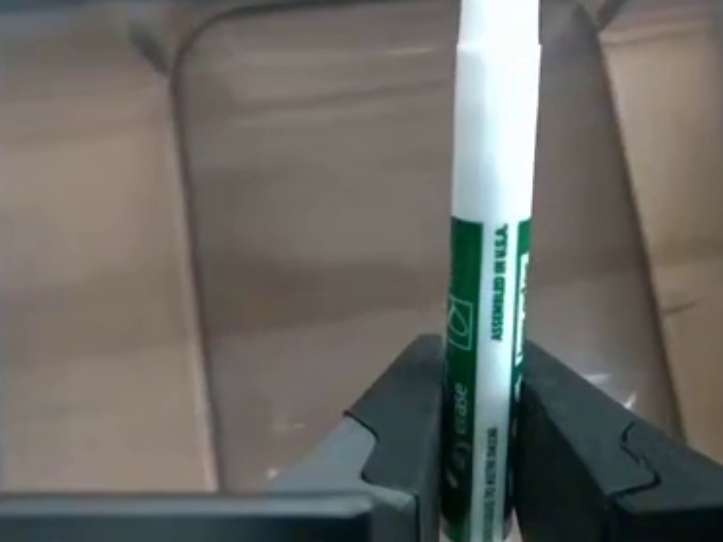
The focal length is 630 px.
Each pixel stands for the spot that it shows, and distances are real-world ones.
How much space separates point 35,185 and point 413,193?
0.095 meters

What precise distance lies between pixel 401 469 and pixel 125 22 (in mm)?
146

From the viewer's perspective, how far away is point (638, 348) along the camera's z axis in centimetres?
16.0

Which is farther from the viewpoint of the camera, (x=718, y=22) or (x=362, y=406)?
(x=718, y=22)

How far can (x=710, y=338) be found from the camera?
0.522ft

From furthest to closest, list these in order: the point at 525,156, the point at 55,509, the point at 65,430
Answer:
the point at 65,430
the point at 525,156
the point at 55,509

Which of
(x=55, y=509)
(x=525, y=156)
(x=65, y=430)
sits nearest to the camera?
(x=55, y=509)

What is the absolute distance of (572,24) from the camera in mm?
171

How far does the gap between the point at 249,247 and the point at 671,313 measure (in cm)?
11.2

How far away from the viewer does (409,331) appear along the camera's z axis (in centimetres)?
16.1

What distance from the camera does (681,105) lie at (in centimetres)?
16.8

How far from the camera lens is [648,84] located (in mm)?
168

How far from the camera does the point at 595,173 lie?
0.545ft

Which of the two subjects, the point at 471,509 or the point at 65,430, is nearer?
the point at 471,509

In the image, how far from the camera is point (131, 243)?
6.43 inches

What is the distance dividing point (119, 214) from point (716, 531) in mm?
153

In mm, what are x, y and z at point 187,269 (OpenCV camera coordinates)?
(-43, -1, 163)

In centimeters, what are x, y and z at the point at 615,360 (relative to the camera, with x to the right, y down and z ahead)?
(6.7, 2.3, 15.9)

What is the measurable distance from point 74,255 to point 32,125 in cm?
3.5

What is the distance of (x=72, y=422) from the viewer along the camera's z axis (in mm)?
158

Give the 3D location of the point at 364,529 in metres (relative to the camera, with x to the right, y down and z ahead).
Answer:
(0.000, 0.014, 0.035)

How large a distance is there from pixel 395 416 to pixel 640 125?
13.2 centimetres

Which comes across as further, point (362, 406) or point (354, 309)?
point (354, 309)
